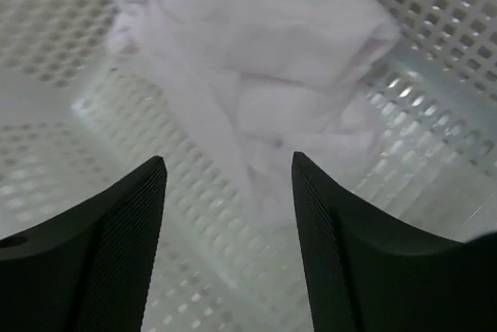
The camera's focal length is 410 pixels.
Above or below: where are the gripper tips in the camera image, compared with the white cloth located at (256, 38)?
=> below
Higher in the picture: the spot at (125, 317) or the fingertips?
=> the fingertips
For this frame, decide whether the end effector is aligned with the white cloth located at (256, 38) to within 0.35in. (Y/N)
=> N
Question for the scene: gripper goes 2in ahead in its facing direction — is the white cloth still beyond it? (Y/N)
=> Y
